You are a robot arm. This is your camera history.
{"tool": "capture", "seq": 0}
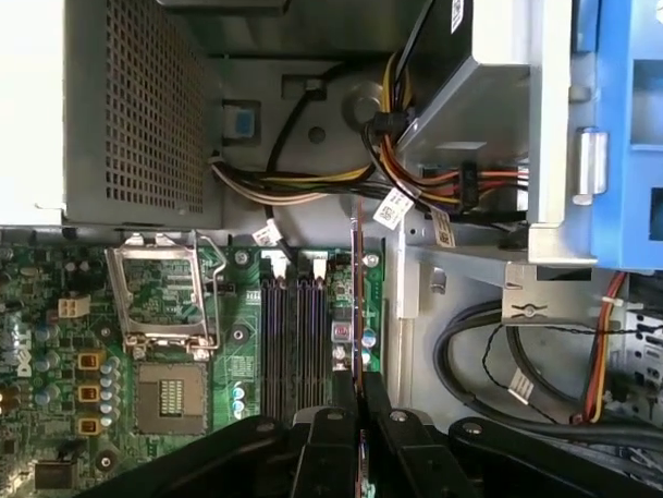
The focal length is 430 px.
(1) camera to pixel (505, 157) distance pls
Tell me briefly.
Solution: Close to 20.7 cm.
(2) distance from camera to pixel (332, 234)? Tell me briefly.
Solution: Depth: 25.1 cm.
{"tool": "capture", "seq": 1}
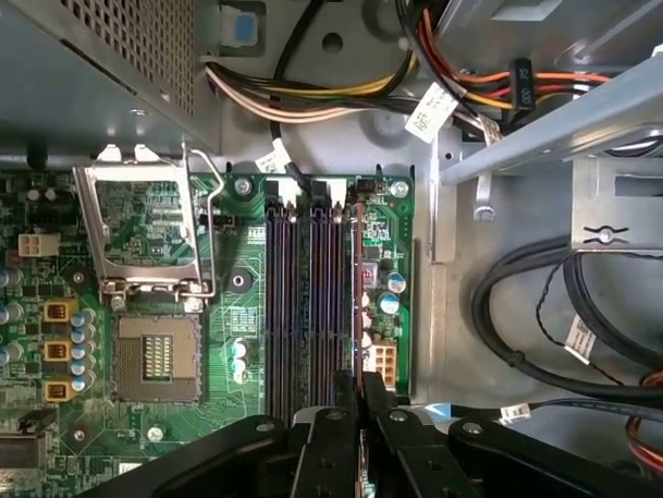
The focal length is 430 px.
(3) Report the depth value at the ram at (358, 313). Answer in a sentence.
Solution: It's 19.2 cm away.
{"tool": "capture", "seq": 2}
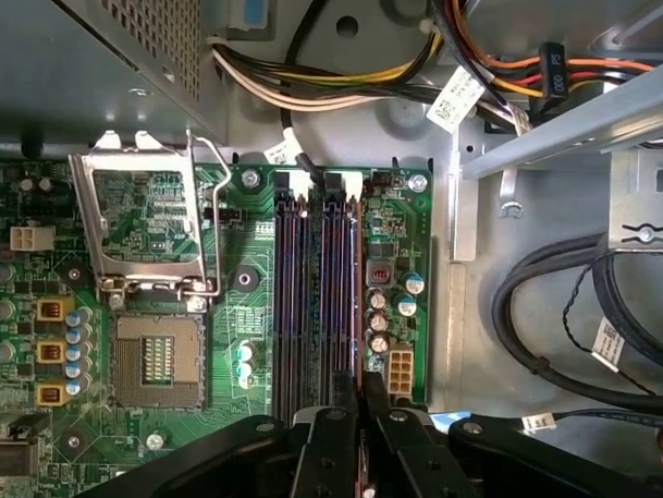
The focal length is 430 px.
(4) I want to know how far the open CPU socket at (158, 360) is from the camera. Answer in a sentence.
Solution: It's about 18.8 cm away.
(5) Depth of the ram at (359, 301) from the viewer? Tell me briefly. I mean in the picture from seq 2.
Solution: Roughly 17.7 cm.
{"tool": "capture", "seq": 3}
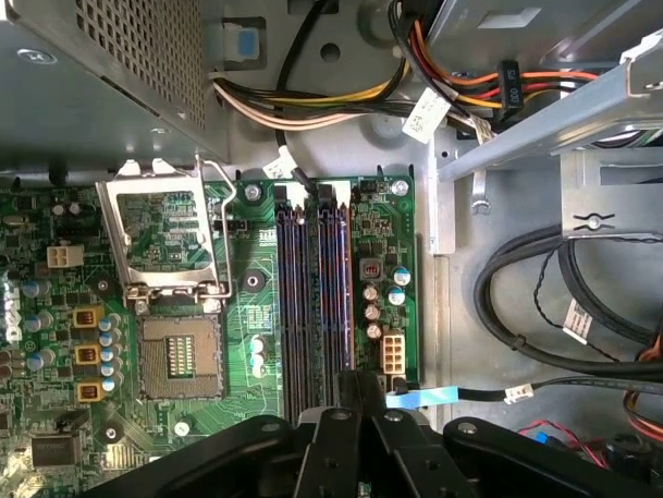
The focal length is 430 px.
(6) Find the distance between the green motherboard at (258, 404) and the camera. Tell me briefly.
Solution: 21.6 cm or so.
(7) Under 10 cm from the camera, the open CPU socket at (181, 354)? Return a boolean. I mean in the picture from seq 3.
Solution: false
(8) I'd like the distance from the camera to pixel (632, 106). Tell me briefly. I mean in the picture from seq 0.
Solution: Estimated at 9.2 cm.
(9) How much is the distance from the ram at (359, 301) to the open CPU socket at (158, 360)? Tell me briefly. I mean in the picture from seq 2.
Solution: Close to 9.3 cm.
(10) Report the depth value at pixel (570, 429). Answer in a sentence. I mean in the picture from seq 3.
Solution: Pixel (570, 429) sits about 23.0 cm away.
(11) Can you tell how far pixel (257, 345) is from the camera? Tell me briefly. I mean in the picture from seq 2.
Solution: 18.9 cm.
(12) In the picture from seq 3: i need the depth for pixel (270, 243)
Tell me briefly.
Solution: 21.2 cm from the camera.
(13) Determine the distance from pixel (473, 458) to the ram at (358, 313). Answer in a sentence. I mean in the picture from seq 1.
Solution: It's about 9.8 cm.
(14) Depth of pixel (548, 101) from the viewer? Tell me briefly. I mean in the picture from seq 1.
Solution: About 18.8 cm.
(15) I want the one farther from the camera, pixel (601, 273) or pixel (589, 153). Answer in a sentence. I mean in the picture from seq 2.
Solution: Pixel (601, 273) is further.
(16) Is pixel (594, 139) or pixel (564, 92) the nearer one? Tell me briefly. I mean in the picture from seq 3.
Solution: pixel (594, 139)
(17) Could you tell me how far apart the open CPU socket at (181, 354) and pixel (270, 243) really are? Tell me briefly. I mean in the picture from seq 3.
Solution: Just about 7.1 cm.
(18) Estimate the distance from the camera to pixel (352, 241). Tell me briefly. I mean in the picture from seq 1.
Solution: 19.5 cm or so.
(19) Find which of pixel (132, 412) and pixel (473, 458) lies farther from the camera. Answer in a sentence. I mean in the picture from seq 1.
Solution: Pixel (132, 412) sits farther back.
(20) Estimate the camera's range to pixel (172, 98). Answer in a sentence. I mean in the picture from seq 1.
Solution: That's 14.4 cm.
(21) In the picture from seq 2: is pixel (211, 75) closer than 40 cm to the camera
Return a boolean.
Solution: true
